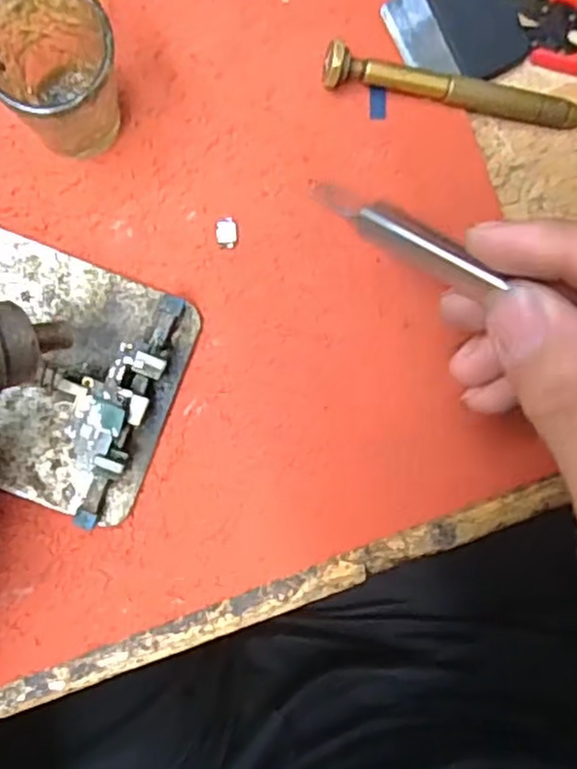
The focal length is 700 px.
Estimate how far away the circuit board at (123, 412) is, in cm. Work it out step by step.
Opposite edges: (166, 295), (76, 524)
Real size ≈ 8.0 cm
Size in pixels = √((166 − 76)² + (524 − 295)²) = 246 px
Depth = focal length × real size / size in pixels = 700 × 8.0 / 246 = 22.8 cm
